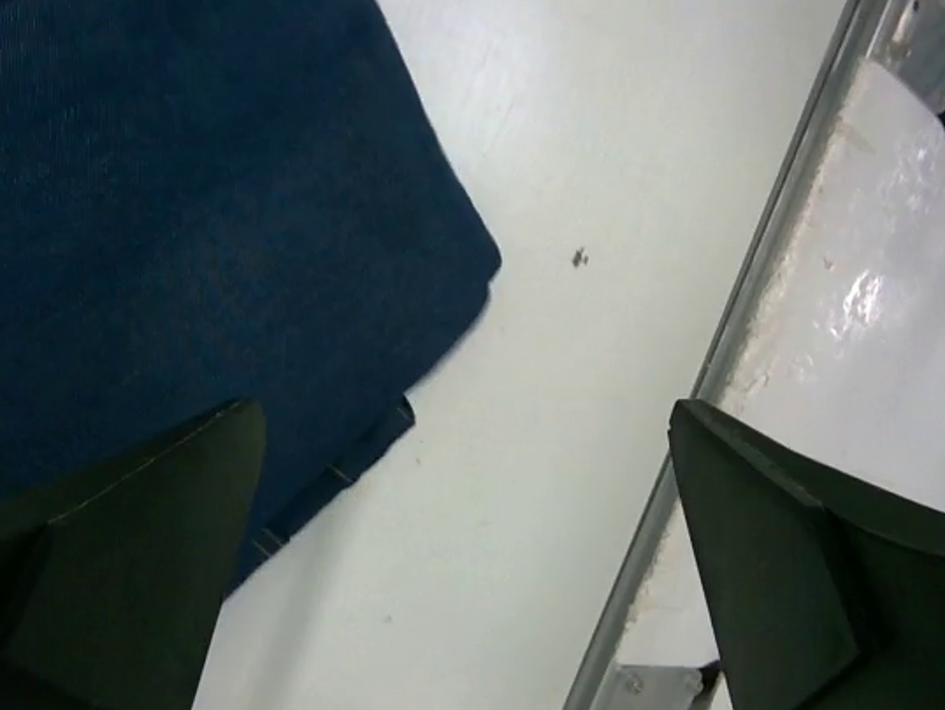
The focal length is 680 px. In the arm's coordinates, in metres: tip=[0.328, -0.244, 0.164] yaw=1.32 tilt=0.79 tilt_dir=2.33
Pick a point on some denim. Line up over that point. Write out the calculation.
Denim: at (195, 202)
Going straight down, the gripper lands at: (306, 304)
Offset right in the picture ~ -0.038 m
Offset up in the picture ~ 0.042 m
Picture right, in the arm's axes = (cos(yaw), sin(yaw)) = (cos(1.32), sin(1.32)) = (0.248, 0.969)
Picture up, in the arm's axes = (-sin(yaw), cos(yaw)) = (-0.969, 0.248)
Move = offset right * picture right + offset up * picture up = -0.038 * (0.248, 0.969) + 0.042 * (-0.969, 0.248) = (-0.050, -0.026) m
New position = tip + move = (0.328, -0.244) + (-0.050, -0.026) = (0.278, -0.270) m
Length of the move = sqrt((-0.050)**2 + (-0.026)**2) = 0.056 m
Lined up to begin with (within 0.02 m)? 0.056 >= 0.02, so no
